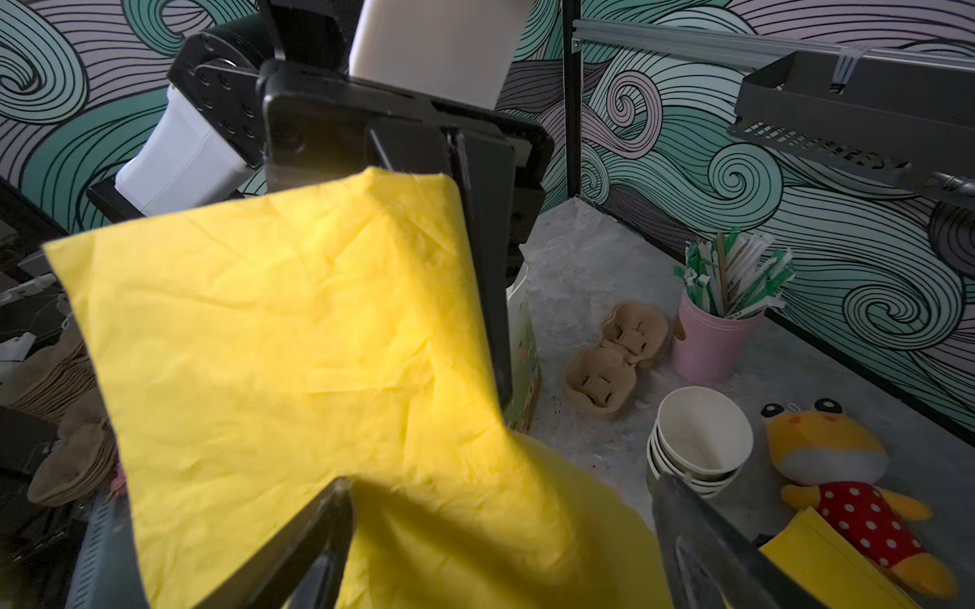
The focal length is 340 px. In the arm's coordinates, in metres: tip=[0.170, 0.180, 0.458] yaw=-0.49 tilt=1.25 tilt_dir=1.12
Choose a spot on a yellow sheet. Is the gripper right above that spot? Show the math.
Yellow sheet: at (282, 326)
Where the gripper would land: (498, 495)
Gap right in the image: about -0.046 m
Gap up in the image: about 0.023 m
Image right, in the arm's axes = (cos(yaw), sin(yaw)) = (cos(-0.49), sin(-0.49)) = (0.882, -0.471)
Image up, in the arm's axes = (-sin(yaw), cos(yaw)) = (0.471, 0.882)
Move = gap right * image right + gap up * image up = -0.046 * (0.882, -0.471) + 0.023 * (0.471, 0.882) = (-0.030, 0.042) m
New position = tip + move = (0.170, 0.180) + (-0.030, 0.042) = (0.140, 0.222) m
Length of the move = sqrt((-0.030)^2 + 0.042^2) = 0.052 m
Lined up (within 0.02 m)? 0.052 >= 0.02, so no
